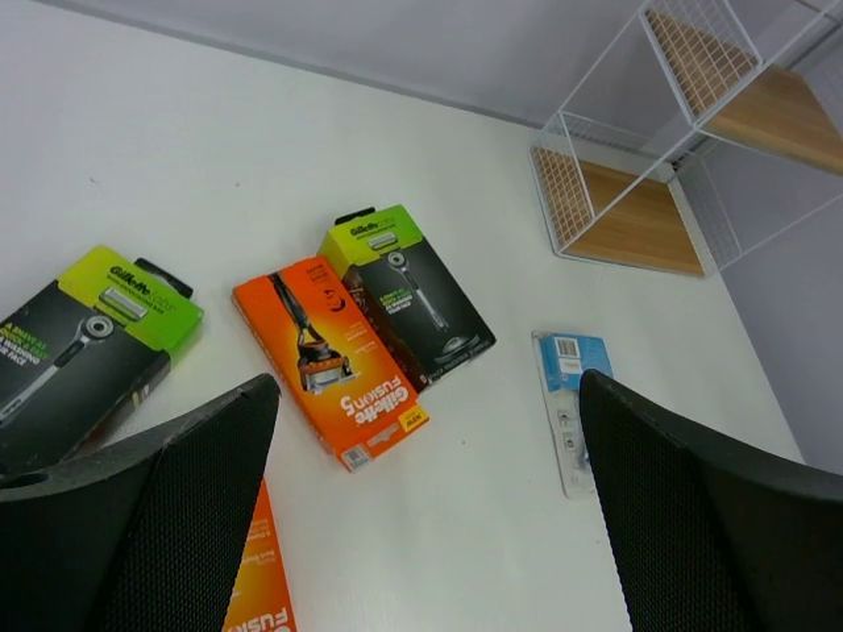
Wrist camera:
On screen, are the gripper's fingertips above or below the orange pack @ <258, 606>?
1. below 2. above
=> 2
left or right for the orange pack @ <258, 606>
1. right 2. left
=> 2
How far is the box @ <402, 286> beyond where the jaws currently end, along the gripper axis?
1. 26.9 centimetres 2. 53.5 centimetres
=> 1
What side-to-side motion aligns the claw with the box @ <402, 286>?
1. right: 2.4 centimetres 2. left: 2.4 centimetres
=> 2
